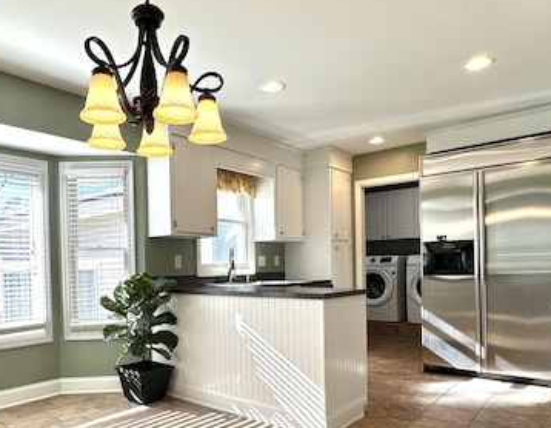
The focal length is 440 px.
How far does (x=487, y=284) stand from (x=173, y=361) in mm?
2928

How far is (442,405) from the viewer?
349 cm

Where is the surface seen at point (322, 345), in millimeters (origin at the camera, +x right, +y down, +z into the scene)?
(286, 851, 2815)

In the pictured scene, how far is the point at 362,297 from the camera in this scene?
3.28m

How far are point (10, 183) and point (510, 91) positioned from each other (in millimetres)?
4123

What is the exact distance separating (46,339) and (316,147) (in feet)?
11.8

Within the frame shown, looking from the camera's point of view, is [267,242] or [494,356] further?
[267,242]

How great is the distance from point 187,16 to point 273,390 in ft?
7.85

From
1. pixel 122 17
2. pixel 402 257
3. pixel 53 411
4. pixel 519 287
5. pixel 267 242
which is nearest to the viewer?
pixel 122 17

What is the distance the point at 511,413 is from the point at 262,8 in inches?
126

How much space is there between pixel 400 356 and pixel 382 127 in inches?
104

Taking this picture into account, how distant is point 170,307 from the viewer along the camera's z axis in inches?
143

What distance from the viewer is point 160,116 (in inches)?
71.7

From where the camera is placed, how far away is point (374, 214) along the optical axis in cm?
797

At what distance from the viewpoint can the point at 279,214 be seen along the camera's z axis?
4.97m

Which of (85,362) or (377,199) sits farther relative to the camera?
(377,199)

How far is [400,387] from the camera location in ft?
13.2

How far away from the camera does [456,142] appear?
4.81 m

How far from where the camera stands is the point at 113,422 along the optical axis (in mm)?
2834

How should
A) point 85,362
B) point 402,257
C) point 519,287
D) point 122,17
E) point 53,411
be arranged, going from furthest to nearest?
point 402,257 → point 519,287 → point 85,362 → point 53,411 → point 122,17

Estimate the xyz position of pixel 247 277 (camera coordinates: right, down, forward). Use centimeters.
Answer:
(-32, 69, 465)

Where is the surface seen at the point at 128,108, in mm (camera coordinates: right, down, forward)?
(-661, -461, 1948)
